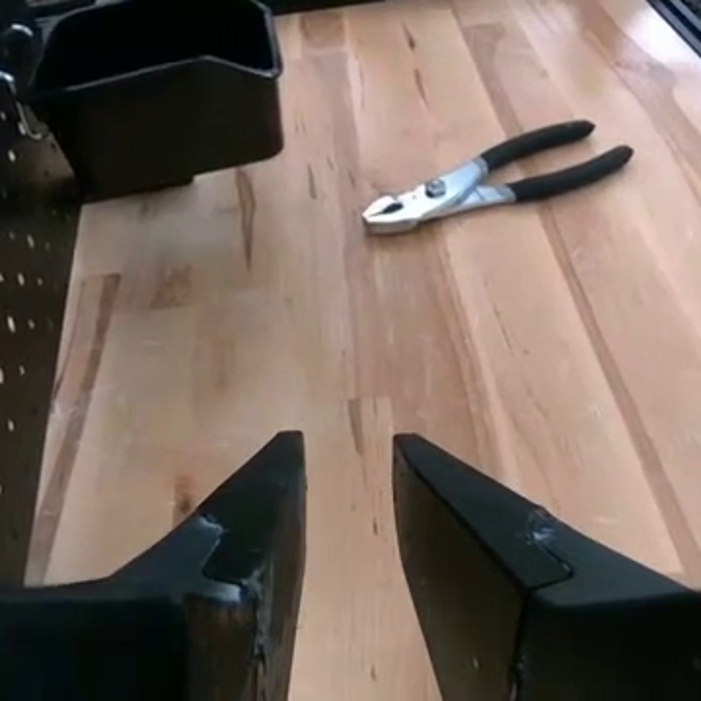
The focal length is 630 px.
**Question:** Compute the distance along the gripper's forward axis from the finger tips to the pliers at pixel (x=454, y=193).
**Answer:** Approx. 0.24 m.

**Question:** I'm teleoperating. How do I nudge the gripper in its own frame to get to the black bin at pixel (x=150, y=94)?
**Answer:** Move the gripper 0.07 m left, 0.07 m up and 0.18 m forward.

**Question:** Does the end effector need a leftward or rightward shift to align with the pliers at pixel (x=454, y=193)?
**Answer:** right

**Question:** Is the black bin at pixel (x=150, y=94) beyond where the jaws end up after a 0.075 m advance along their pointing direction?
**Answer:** Yes.

